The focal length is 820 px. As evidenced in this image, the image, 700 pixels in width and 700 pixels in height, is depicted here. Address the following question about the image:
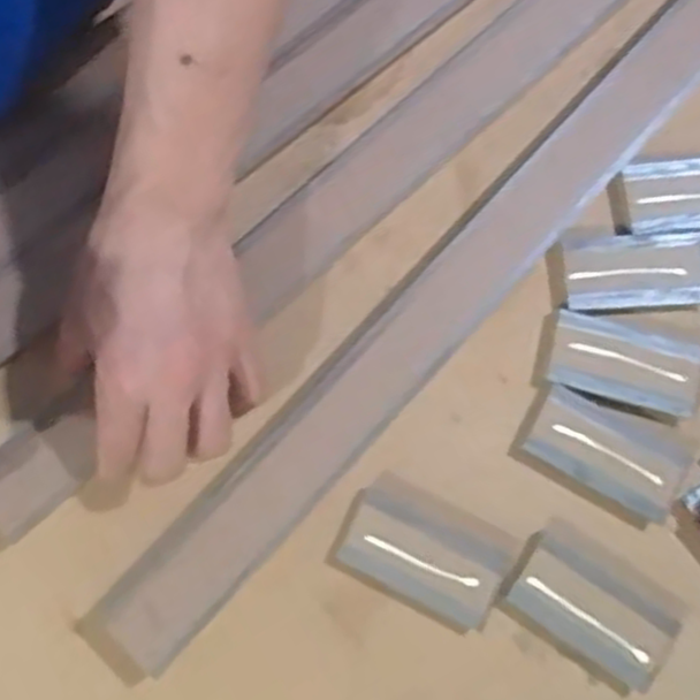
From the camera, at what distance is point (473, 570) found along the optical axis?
0.439 m

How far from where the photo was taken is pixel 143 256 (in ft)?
1.157

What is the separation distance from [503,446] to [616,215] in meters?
0.145

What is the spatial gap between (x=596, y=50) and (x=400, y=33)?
0.116 meters

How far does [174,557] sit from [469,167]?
0.869ft

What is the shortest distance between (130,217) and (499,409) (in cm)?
22.5

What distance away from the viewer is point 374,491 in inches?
17.36

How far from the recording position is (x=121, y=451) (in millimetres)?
382

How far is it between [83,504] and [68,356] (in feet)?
0.258

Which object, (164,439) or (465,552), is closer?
(164,439)

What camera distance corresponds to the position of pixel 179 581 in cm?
41.0

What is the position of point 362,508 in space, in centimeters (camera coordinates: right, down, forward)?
(0.4, 8.1, 43.7)

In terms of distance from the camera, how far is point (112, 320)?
0.357m

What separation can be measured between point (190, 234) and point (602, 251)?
234mm

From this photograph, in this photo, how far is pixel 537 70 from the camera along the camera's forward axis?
0.471 meters

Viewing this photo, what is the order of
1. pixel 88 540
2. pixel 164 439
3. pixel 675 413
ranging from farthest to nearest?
pixel 675 413
pixel 88 540
pixel 164 439

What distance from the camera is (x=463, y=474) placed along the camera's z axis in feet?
1.477

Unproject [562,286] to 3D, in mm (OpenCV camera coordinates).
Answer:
(112, -36, 464)

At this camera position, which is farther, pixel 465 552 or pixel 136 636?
pixel 465 552

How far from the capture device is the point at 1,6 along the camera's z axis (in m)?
0.322

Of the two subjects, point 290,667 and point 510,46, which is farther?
point 510,46

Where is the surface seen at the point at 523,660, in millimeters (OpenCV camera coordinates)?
(84, 155, 444)

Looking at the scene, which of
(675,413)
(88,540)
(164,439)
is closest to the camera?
(164,439)
